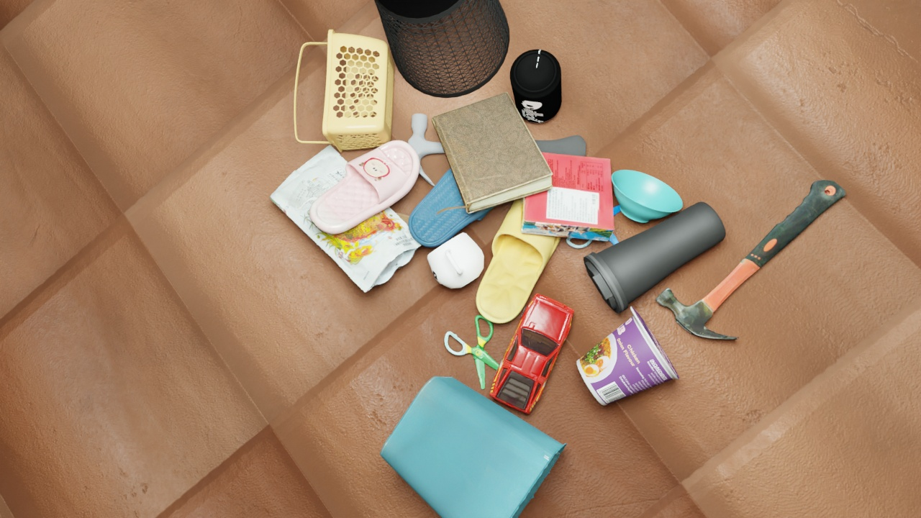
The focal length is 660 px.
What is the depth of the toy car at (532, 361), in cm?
108.5
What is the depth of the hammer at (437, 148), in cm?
115.1
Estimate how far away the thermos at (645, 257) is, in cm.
105.5
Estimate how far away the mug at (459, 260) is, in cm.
109.0
